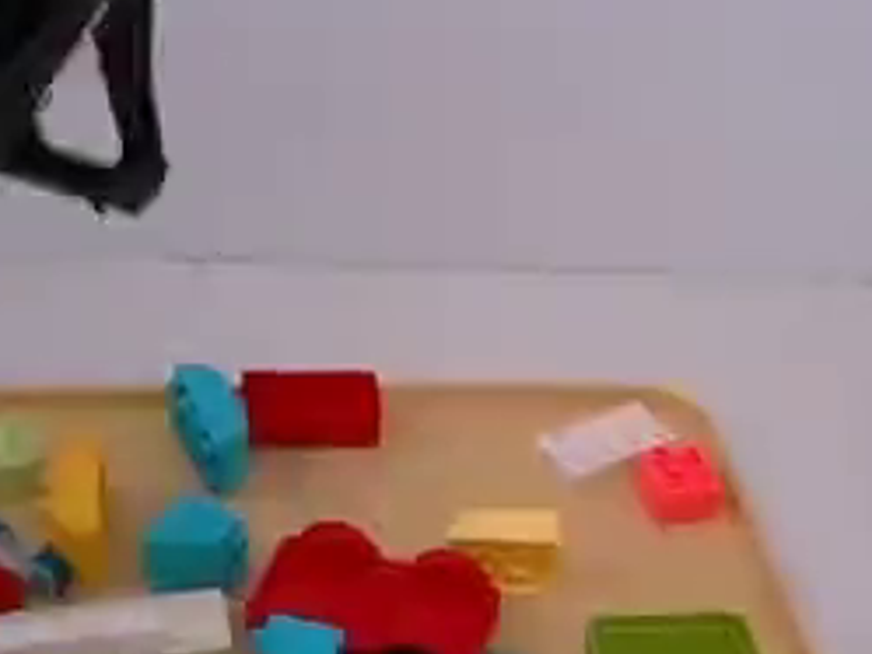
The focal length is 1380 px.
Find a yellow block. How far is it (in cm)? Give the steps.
Pixel: (520, 543)
Edges: (464, 550), (558, 550)
Span in pixels = 558 - 464 = 94 px
True span ≈ 3.9 cm
Depth = focal length * true span / span in pixels = 1380 * 3.9 / 94 = 57.3 cm
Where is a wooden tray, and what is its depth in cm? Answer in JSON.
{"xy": [457, 449], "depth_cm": 66.2}
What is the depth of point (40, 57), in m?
0.271
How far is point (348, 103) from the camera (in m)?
0.721
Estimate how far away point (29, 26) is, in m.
0.269
